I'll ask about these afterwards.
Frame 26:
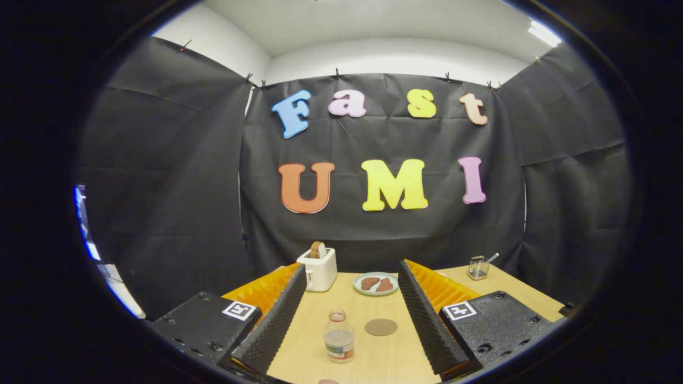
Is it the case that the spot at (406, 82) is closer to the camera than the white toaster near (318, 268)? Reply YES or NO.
NO.
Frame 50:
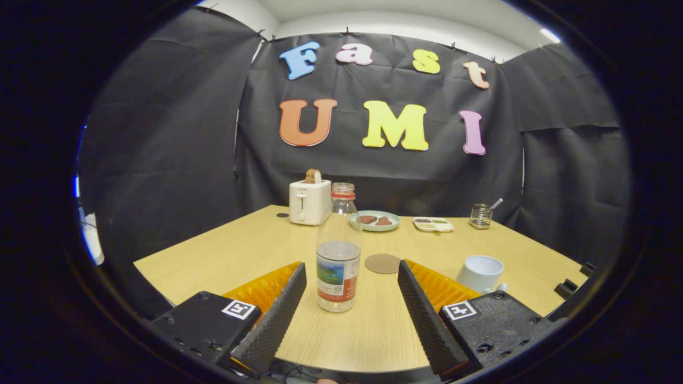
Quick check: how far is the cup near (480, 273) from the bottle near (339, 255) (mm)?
About 217 mm apart.
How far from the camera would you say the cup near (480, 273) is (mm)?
It's roughly 195 mm from the lens.
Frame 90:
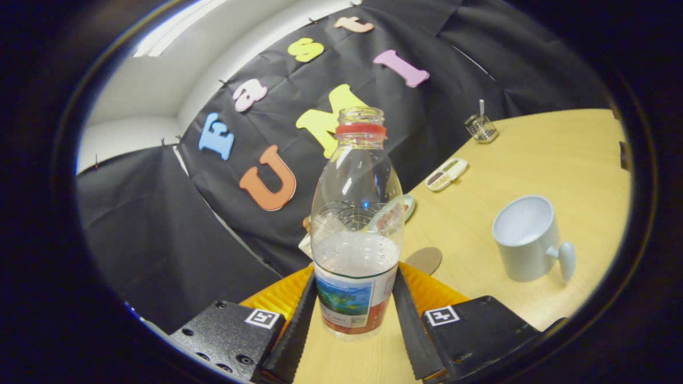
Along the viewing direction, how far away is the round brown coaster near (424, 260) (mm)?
The round brown coaster near (424, 260) sits about 342 mm away.
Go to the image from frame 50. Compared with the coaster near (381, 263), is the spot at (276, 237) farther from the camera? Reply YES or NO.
YES.
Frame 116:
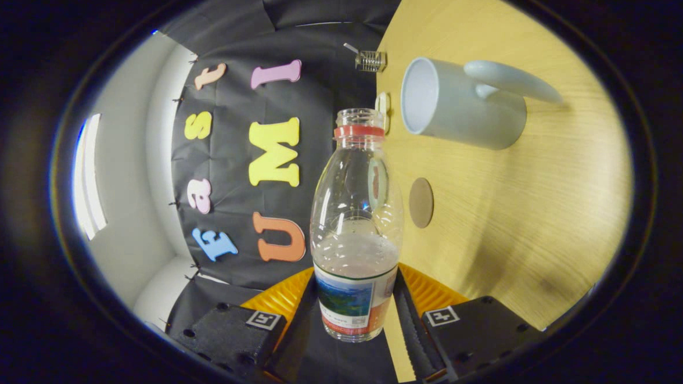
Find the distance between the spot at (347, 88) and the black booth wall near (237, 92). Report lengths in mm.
Around 615 mm, point to point.
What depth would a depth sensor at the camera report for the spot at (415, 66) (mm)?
Approximately 126 mm.
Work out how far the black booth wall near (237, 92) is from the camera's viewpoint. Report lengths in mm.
Approximately 768 mm.
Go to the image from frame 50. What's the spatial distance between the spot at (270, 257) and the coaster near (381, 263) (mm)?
I get 275 mm.
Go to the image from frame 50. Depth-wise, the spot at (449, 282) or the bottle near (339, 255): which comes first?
Going with the spot at (449, 282).
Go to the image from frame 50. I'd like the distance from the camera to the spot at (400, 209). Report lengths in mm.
It's about 937 mm away.
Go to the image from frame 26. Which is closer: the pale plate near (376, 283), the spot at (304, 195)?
The closer one is the pale plate near (376, 283).
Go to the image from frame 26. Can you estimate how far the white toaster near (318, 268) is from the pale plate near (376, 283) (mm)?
Roughly 276 mm.
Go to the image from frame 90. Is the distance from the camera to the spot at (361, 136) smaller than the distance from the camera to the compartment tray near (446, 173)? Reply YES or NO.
YES.
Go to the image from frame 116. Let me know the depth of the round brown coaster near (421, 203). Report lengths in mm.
Estimated at 336 mm.
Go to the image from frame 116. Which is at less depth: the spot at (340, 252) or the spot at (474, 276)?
Going with the spot at (340, 252).
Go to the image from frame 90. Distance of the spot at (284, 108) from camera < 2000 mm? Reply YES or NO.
YES.
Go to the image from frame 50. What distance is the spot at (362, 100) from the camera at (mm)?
About 904 mm.
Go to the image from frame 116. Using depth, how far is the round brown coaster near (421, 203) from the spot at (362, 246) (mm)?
Best guess: 277 mm.
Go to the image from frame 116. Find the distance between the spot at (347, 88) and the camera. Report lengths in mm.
Approximately 781 mm.
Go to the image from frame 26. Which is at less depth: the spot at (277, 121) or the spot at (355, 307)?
Looks like the spot at (355, 307).
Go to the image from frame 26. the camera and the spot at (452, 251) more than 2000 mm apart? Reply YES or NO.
NO.
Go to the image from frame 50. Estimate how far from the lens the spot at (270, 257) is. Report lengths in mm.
Estimated at 413 mm.
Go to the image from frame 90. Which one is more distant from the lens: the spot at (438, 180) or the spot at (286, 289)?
The spot at (438, 180) is farther.
